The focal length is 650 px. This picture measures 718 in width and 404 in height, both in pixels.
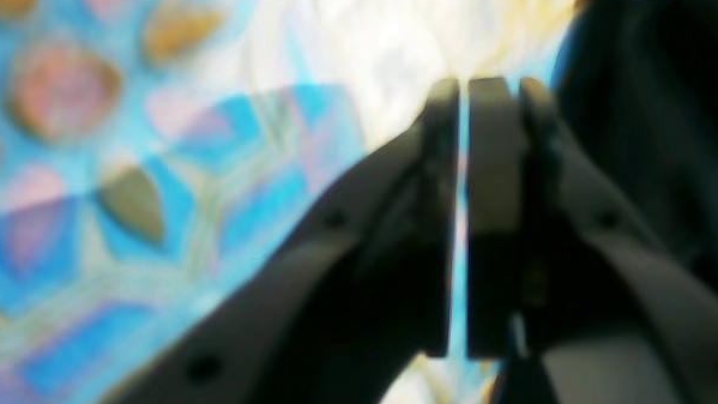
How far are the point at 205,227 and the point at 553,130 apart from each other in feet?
0.250

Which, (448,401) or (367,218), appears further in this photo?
(448,401)

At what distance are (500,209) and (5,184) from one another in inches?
3.32

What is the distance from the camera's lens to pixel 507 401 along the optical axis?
0.192m

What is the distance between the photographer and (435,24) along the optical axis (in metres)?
0.156

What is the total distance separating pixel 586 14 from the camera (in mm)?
168

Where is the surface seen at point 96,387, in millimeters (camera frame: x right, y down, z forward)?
(-49, 35, 139)

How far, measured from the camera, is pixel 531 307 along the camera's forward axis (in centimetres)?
9.7

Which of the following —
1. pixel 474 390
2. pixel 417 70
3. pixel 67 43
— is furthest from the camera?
pixel 474 390

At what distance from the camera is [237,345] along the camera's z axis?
0.230 feet

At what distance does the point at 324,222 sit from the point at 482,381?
0.394 feet

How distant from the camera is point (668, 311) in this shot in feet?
0.217

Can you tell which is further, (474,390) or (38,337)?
(474,390)

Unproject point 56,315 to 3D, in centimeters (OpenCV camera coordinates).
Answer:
(-5.3, 2.0, 13.2)

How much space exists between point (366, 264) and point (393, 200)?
0.011 m

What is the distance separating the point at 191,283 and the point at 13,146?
0.135 feet

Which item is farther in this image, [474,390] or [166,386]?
[474,390]

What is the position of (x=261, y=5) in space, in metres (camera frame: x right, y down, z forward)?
(-0.019, -0.040, 0.135)

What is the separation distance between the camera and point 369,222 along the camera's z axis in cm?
8.7

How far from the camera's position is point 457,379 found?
0.612 feet

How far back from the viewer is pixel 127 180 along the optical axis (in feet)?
0.433

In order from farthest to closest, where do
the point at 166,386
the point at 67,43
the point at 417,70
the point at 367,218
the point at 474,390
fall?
the point at 474,390 > the point at 417,70 > the point at 67,43 > the point at 367,218 > the point at 166,386

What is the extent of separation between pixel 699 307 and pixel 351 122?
9.8 centimetres
